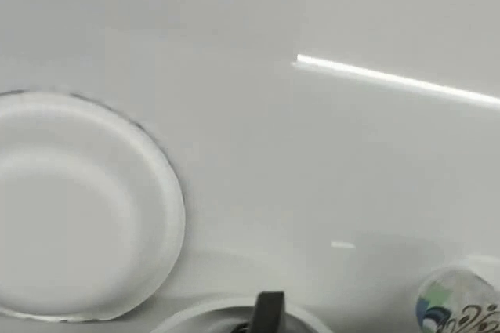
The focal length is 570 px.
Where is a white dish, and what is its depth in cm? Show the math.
Location: (46, 203)
Opposite edges: (39, 318), (54, 92)
Span in the image = sqrt((54 - 39)^2 + (318 - 92)^2) = 226 px
Actual span: about 13.7 cm
Distance from the camera = focal length * actual span / span in the image = 570 * 13.7 / 226 = 34.6 cm
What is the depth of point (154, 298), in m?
0.40
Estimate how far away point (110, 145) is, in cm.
33.2
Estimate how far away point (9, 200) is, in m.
0.33
